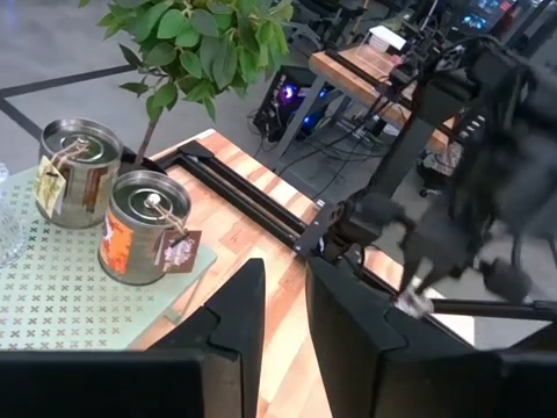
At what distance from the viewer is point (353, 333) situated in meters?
0.070

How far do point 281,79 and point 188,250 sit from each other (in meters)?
2.357

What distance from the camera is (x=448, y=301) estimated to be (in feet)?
2.504

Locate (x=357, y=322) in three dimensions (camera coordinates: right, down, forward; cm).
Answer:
(1.4, 2.1, 6.9)

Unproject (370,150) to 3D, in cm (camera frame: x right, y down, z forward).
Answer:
(73.4, -47.0, 307.6)

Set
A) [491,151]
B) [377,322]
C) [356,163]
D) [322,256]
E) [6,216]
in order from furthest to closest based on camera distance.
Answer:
[356,163], [322,256], [491,151], [6,216], [377,322]

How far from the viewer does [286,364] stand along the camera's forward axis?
58.9 centimetres

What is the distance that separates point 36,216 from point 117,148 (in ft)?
0.373

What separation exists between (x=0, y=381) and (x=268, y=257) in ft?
2.339

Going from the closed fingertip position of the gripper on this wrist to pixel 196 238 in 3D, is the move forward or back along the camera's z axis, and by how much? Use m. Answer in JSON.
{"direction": "forward", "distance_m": 0.260}

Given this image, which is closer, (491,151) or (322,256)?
(491,151)

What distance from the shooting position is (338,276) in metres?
0.092

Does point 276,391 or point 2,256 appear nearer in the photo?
point 2,256

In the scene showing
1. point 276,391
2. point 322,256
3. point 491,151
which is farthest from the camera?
point 322,256

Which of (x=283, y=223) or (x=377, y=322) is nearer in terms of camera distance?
(x=377, y=322)

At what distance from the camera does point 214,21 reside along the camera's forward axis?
331mm

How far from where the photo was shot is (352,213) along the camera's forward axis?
68.0 cm

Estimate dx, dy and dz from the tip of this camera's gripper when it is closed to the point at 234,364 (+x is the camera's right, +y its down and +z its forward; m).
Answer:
(-0.009, 0.002, -0.058)

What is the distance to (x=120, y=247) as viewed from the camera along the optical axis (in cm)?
35.1

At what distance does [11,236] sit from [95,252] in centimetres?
8.0

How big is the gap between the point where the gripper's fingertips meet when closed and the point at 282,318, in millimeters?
564

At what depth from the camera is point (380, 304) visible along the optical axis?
0.077 metres

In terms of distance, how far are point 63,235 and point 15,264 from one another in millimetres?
55

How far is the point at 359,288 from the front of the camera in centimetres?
8.5

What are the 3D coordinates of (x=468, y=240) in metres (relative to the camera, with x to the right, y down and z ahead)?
(0.210, 0.036, 0.429)

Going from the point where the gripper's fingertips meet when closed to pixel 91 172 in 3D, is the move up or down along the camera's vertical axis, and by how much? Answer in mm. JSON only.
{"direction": "up", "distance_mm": 55}

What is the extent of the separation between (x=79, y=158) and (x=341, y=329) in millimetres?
341
